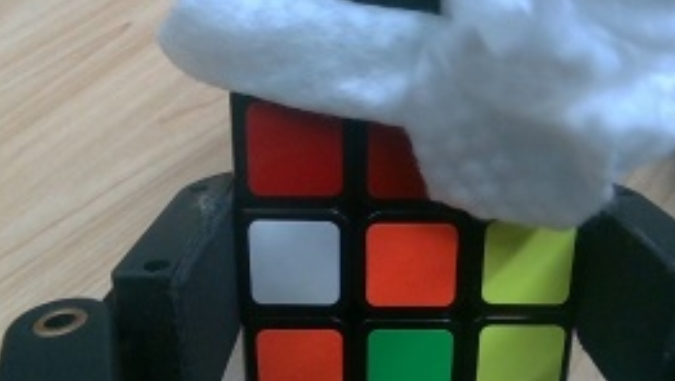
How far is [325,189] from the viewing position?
8.6cm

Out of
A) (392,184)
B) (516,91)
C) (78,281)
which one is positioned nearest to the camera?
(516,91)

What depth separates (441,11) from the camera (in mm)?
70

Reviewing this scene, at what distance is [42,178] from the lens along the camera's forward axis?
0.196 m

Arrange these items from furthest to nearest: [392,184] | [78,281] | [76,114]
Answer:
[76,114]
[78,281]
[392,184]

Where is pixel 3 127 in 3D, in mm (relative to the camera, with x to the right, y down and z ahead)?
(-125, -24, 212)

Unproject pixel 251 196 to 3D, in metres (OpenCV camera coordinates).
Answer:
(-0.013, 0.001, 0.087)

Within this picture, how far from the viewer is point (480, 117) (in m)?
0.068

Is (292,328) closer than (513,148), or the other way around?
(513,148)

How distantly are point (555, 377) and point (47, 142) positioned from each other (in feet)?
0.618

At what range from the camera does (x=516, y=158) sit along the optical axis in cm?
6.9

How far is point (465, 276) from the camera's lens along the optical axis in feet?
0.280

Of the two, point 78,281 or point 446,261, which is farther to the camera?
point 78,281

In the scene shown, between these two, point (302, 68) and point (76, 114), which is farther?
point (76, 114)

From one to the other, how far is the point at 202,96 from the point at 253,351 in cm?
14.1

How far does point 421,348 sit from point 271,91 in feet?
0.154

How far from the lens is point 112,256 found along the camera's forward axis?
0.577 ft

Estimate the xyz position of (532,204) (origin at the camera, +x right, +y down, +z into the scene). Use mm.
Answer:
(25, 2, 71)

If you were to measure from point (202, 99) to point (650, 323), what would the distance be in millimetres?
176

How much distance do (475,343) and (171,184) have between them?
131mm

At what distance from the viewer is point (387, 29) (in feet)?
0.232

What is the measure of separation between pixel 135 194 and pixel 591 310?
0.151 m

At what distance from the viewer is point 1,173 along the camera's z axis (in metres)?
0.199
